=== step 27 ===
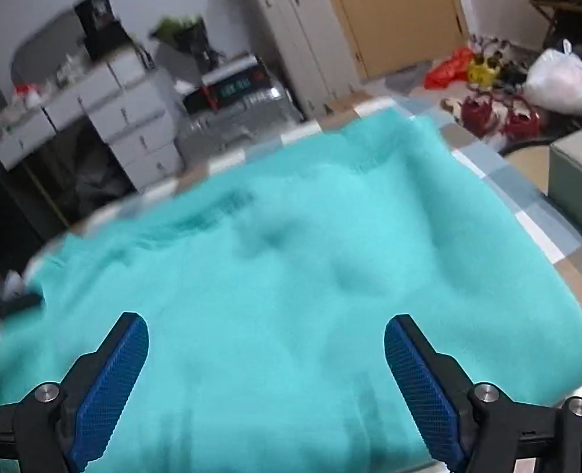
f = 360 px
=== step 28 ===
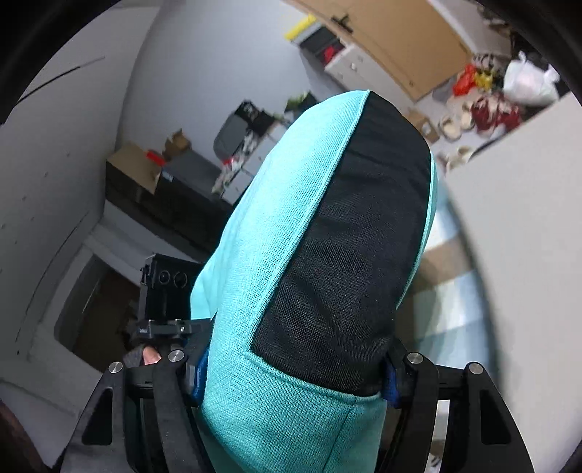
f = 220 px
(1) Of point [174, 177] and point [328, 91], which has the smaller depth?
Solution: Point [328, 91]
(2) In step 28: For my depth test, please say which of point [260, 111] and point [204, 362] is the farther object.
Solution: Point [260, 111]
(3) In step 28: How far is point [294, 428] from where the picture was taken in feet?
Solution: 0.2 feet
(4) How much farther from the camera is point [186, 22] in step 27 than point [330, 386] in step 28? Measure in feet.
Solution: 4.1 feet
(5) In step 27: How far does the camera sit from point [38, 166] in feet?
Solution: 5.0 feet
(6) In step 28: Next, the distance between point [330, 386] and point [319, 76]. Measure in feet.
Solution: 6.5 feet
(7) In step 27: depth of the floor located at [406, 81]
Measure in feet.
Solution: 5.4 feet
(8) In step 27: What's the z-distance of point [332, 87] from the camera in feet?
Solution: 4.3 feet
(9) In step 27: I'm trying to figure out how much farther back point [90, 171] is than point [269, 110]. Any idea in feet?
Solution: 1.2 feet
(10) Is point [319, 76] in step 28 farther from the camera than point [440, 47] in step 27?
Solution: No
